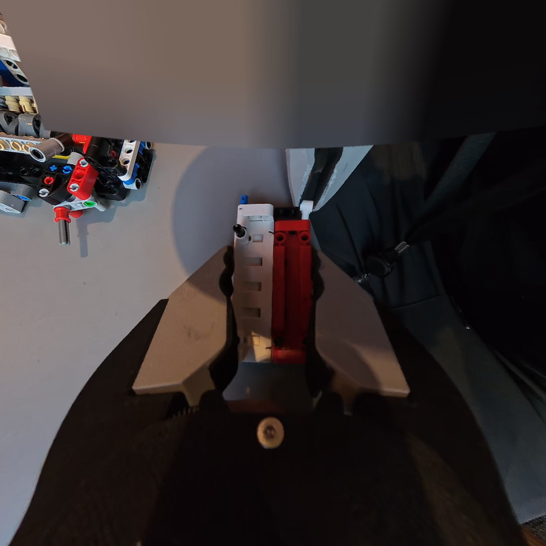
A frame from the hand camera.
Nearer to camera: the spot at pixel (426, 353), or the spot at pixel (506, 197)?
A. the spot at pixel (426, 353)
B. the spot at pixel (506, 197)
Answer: A
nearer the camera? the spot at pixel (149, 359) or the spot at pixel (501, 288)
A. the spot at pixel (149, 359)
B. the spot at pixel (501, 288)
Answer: A
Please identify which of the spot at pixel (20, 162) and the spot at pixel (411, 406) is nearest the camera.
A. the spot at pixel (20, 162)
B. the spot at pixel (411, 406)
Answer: B
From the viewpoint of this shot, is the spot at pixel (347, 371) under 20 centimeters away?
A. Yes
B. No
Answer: A
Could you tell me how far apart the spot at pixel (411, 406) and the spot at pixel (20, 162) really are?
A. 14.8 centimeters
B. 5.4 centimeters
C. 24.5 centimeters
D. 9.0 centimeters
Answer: C
